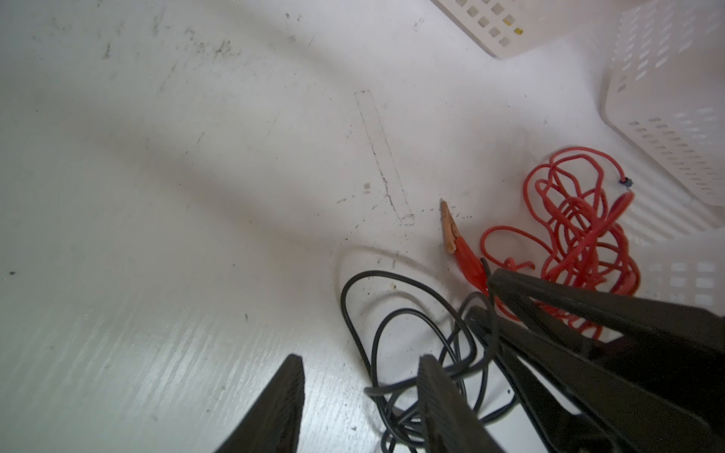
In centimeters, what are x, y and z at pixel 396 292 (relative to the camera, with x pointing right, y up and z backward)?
(2.2, -4.1, -16.5)

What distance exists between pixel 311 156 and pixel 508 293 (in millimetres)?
133

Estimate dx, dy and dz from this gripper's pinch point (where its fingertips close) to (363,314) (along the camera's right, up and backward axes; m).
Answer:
(0.001, -0.001, -0.064)

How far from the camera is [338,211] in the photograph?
0.515 ft

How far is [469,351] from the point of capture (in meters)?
0.17

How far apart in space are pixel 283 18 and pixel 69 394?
21.1 centimetres

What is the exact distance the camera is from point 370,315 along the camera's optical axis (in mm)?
159

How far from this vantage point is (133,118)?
0.416 ft

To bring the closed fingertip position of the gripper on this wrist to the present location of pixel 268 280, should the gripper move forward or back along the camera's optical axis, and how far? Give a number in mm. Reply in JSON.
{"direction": "forward", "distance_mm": 48}

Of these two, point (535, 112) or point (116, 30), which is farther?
point (535, 112)

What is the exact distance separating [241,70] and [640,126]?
326 mm

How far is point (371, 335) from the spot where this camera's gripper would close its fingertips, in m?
0.07

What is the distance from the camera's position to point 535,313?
0.403 ft

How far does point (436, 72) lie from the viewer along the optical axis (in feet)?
0.61

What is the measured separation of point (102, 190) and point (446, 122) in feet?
0.68

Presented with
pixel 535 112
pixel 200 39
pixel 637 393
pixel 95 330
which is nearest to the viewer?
pixel 637 393

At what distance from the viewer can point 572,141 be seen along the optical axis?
23.0cm

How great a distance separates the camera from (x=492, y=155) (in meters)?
0.20

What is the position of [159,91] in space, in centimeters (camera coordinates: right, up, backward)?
(-10.6, 6.6, -13.1)

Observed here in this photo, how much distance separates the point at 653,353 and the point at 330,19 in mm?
227

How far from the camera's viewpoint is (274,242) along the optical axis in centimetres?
14.4

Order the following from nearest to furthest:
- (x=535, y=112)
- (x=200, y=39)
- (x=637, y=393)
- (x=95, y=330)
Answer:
(x=637, y=393) < (x=95, y=330) < (x=200, y=39) < (x=535, y=112)

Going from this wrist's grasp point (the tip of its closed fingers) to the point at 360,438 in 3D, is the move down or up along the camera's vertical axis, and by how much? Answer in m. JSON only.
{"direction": "down", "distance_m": 0.069}

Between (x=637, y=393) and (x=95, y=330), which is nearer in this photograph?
(x=637, y=393)

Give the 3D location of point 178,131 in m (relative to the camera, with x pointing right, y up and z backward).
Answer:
(-0.097, 0.047, -0.133)

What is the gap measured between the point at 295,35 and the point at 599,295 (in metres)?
0.21

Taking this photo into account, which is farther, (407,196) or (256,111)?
(407,196)
